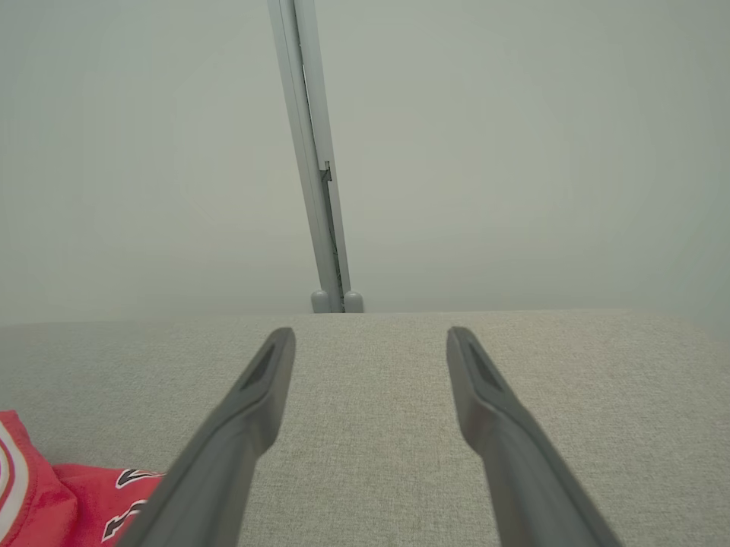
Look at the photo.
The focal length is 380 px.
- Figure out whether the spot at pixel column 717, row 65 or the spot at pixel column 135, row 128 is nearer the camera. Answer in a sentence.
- The spot at pixel column 717, row 65 is closest.
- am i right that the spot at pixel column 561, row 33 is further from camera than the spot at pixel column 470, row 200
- no
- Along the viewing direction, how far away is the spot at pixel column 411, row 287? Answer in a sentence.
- The depth is 0.764 m.
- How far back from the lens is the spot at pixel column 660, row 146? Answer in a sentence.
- It's 0.579 m away.
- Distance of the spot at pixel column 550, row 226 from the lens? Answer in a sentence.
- The camera is 0.662 m from the spot at pixel column 550, row 226.
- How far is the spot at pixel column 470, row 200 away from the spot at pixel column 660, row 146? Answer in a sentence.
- My estimate is 0.290 m.
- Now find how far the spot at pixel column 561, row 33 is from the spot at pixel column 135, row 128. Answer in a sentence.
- The distance is about 0.724 m.
